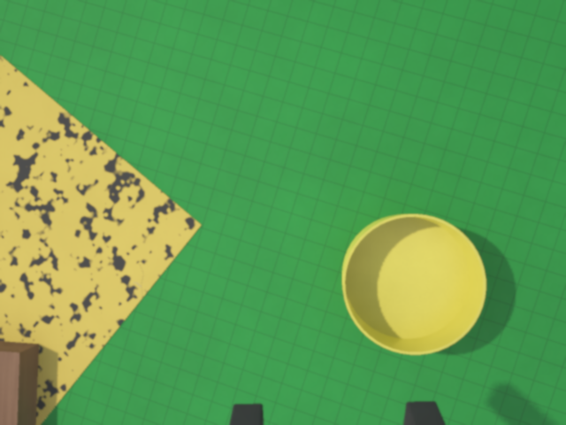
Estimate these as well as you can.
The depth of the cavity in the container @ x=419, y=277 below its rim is 0.021 m.
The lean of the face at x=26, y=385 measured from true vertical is 0 deg.
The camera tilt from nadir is 6 deg.
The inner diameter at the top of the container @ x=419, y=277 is 0.060 m.
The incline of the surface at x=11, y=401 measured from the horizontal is 0 deg.
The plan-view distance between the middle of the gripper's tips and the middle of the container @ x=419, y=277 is 0.041 m.
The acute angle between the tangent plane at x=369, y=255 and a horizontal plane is 0 deg.
